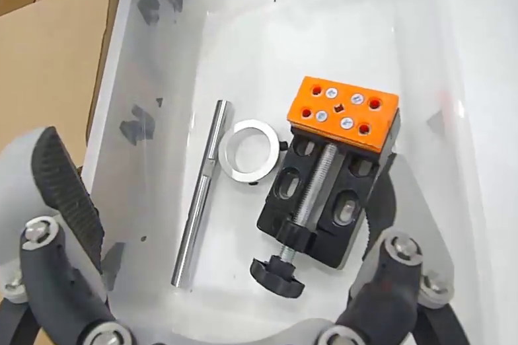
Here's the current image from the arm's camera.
- Is the orange block more than 0.68 in wide, edge to edge? Reply YES or NO.
= YES
- Now determine: the thin metal rod @ <211, 153> or the orange block, which is farther from the camera?
= thin metal rod
- Need the orange block's length. Give it in inches. No need to be exact.
= 2
- What's the distance between the thin metal rod @ <211, 153> and the orange block @ <357, 117>, in inches? No need to be exact.
= 5
